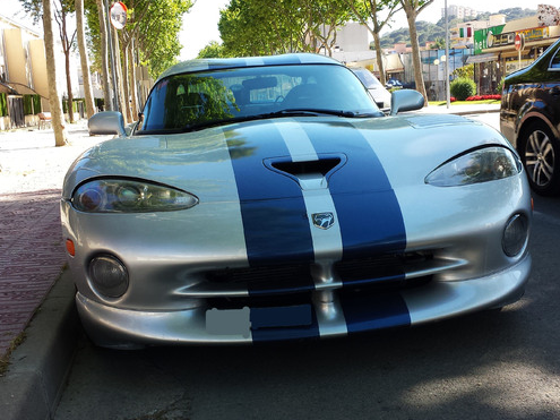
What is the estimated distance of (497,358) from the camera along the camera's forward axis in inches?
118

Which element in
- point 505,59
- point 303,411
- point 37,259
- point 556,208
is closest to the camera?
point 303,411

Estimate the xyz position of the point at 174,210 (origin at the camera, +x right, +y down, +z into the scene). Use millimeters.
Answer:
(-428, 0, 2880)

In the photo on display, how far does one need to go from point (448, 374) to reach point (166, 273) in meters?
1.22

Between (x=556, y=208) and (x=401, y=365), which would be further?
(x=556, y=208)

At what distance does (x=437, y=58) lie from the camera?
69268 mm

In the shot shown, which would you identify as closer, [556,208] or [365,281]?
[365,281]

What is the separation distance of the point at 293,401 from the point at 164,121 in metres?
2.15

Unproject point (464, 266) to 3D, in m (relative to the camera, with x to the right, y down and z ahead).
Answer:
(0.77, 0.23, 2.91)

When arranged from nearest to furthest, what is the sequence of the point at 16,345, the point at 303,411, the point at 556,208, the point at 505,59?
the point at 303,411 < the point at 16,345 < the point at 556,208 < the point at 505,59

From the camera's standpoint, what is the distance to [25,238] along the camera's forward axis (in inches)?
236

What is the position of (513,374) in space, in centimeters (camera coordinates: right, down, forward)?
(95, 67, 284)

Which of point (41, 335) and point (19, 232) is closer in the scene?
point (41, 335)

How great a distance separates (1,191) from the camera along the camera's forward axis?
9.70m

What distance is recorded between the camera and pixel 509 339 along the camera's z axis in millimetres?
3208

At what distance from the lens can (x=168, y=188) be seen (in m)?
2.96

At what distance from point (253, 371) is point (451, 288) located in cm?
92

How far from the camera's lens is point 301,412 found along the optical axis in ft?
8.67

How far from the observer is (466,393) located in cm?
270

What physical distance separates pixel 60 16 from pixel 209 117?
41.6 metres

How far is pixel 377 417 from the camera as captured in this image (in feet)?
8.39

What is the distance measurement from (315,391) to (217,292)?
0.56 metres

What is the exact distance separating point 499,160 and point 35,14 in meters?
44.5
